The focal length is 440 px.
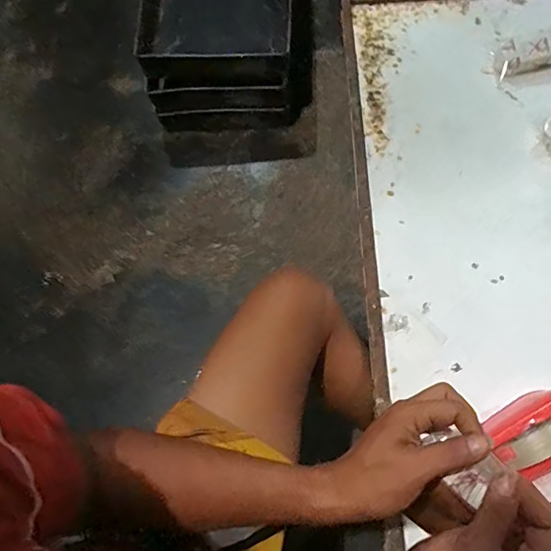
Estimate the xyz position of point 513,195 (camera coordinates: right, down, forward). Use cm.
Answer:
(40.3, -13.7, 71.8)

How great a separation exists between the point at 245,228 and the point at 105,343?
40.9 centimetres

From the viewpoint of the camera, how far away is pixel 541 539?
0.987 ft

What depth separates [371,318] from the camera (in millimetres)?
657

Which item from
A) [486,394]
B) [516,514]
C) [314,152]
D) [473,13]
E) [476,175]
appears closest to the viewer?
[516,514]

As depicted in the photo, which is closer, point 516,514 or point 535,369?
point 516,514

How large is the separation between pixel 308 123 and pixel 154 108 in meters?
0.412

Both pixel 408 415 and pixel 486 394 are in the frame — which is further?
pixel 486 394

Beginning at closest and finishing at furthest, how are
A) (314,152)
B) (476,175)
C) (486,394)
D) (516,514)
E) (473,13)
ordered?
(516,514) → (486,394) → (476,175) → (473,13) → (314,152)

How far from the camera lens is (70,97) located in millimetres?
1076

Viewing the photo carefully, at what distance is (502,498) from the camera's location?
31.1cm

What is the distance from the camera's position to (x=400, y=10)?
2.945ft

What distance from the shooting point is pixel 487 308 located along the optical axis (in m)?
0.655

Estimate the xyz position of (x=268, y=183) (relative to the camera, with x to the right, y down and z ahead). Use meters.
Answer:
(-0.017, -0.244, 1.156)

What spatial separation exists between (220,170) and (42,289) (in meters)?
0.535

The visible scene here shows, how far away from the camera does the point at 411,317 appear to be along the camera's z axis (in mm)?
658

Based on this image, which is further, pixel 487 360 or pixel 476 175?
pixel 476 175

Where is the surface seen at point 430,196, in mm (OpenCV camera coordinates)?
(267, -136, 738)

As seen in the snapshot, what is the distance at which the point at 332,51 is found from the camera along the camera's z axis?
129.5 centimetres

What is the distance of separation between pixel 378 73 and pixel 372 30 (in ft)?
0.383

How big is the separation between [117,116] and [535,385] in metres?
1.112

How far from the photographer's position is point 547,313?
0.642 meters

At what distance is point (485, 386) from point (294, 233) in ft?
1.910
